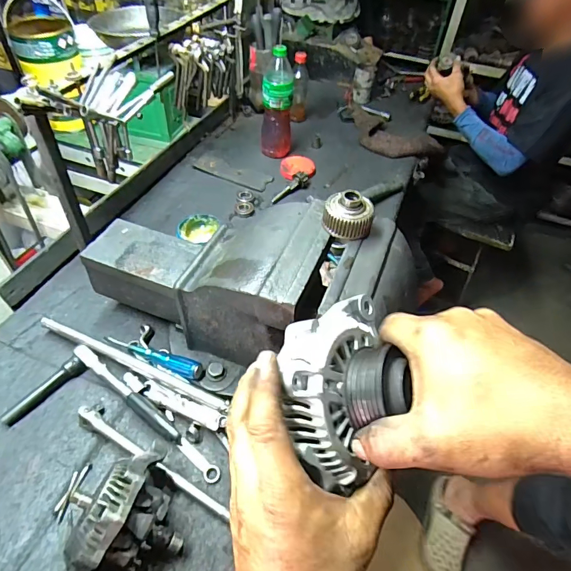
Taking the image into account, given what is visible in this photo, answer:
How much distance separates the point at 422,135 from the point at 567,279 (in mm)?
1050

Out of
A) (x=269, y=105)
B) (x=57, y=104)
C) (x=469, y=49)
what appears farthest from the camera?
(x=469, y=49)

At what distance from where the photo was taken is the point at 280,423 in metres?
0.25

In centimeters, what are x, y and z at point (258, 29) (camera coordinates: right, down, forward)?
(-6.8, -64.7, 102.4)

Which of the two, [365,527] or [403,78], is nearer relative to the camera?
[365,527]

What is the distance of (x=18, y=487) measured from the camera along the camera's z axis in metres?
0.54

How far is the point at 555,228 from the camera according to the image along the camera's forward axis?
174.8 cm

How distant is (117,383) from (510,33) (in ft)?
4.18

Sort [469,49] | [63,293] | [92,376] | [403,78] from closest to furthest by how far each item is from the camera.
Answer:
[92,376] < [63,293] < [403,78] < [469,49]

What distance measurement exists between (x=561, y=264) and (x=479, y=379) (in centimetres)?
181.9

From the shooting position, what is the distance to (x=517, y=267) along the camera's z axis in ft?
5.89

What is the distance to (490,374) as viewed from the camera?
0.22 metres

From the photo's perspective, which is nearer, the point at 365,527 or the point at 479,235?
the point at 365,527

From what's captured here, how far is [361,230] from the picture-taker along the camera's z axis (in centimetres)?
50.5

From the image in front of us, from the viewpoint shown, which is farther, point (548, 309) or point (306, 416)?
point (548, 309)

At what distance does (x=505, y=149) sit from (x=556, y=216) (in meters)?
0.92

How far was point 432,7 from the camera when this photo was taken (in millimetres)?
1545

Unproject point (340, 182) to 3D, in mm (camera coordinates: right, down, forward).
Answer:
(136, -253, 992)

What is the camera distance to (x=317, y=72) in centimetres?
127.1

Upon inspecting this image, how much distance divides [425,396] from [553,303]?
1.79 m

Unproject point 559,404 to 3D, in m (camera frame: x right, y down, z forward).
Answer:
(0.139, 0.060, 0.206)

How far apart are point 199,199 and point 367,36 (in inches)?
46.69

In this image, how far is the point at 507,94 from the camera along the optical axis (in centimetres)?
111.5
